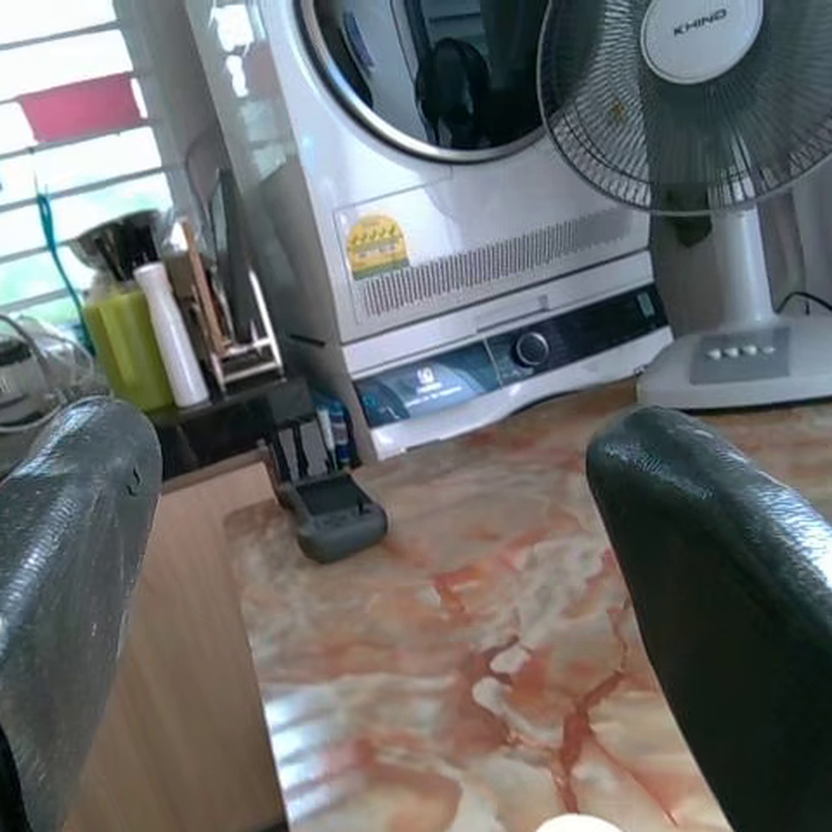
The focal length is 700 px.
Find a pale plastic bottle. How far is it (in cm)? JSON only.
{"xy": [182, 371], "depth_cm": 109.5}
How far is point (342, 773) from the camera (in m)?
0.409
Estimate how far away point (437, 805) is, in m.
0.368
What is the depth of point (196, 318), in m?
1.142
